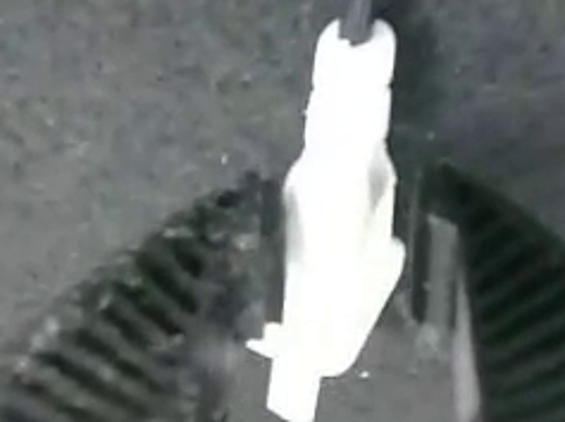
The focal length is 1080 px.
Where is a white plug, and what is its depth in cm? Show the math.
Pixel: (344, 253)
Edges: (284, 211), (391, 233)
Size in the image = √((391 - 284)² + (233 - 211)²) = 109 px
True size ≈ 1.3 cm
Depth = focal length × true size / size in the image = 1080 × 1.3 / 109 = 12.9 cm
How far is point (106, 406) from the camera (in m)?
0.09
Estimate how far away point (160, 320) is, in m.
0.10
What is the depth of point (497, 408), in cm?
9.2
